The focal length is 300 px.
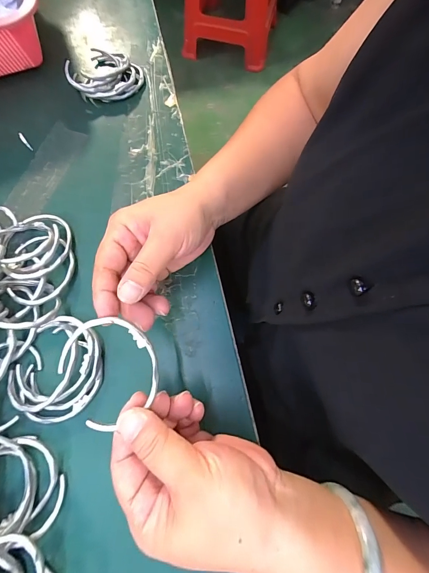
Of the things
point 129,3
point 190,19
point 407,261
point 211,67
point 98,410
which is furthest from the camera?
point 211,67

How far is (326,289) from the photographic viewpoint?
200 millimetres

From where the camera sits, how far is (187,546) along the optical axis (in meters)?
0.19

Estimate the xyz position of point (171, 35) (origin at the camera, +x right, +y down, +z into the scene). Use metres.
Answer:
(-0.218, -1.254, 1.265)

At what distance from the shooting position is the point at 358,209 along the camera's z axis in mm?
180

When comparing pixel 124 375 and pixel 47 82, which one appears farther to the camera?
pixel 47 82

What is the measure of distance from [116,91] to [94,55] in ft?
0.24

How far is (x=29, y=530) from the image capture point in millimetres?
262

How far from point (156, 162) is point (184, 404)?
23.6 centimetres

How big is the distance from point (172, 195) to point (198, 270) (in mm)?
84

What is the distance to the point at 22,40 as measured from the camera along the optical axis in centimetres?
28.4

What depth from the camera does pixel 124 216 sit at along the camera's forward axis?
22.3 cm

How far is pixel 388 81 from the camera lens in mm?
156

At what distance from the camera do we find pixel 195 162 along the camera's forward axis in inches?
42.90

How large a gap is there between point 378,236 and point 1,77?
0.45m

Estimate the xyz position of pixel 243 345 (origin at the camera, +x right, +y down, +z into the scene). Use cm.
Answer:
(3.3, 6.0, 37.5)

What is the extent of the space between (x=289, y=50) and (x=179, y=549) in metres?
1.72

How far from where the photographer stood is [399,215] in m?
0.16

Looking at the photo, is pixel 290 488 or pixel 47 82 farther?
pixel 47 82

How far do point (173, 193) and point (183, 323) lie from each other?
0.12m

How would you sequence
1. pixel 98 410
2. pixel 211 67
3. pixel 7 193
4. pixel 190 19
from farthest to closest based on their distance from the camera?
pixel 211 67 → pixel 190 19 → pixel 7 193 → pixel 98 410

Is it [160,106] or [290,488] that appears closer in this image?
[290,488]

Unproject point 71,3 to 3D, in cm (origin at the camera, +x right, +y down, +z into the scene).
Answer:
(-21.1, -41.2, 35.8)
